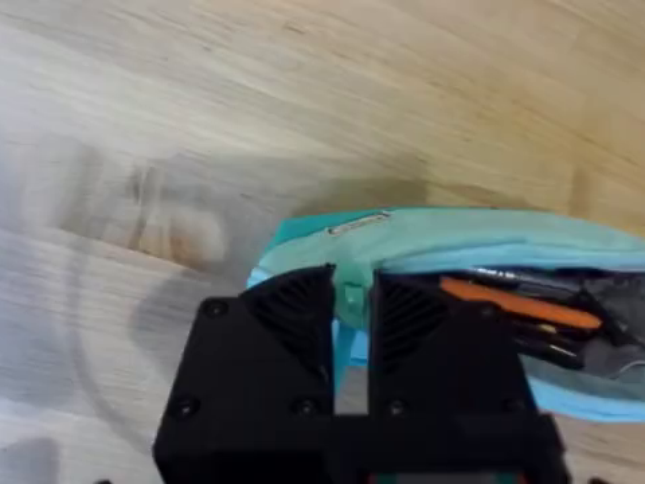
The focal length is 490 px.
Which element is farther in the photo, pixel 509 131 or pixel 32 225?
pixel 509 131

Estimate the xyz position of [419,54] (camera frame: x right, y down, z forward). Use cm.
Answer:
(5.9, -11.3, 29.2)

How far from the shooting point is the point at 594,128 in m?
0.32

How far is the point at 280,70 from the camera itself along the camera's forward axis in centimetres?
27.8

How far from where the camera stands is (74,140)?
0.860 ft

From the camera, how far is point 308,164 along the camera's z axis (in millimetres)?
283

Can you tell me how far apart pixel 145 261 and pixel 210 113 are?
0.09 metres

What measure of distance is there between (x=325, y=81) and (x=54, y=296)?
7.37 inches

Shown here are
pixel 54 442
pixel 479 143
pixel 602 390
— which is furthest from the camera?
pixel 479 143

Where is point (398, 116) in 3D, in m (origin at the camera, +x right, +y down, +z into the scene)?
(0.046, -0.075, 0.291)

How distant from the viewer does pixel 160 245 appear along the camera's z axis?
27.2 centimetres

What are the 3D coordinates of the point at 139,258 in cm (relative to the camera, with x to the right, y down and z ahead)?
(-9.8, 0.9, 27.0)

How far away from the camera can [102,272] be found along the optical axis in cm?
26.7

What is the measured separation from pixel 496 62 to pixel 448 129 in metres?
0.05

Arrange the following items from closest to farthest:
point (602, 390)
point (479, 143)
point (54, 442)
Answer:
point (602, 390) < point (54, 442) < point (479, 143)

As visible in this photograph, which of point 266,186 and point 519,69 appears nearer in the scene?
point 266,186

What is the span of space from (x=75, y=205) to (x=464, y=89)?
0.23m

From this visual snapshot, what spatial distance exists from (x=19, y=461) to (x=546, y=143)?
13.88 inches

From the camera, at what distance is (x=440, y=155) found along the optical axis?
29.7 centimetres

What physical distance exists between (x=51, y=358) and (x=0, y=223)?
0.242 ft

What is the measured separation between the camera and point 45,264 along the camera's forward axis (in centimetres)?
26.3

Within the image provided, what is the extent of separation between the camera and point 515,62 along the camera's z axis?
0.993 feet
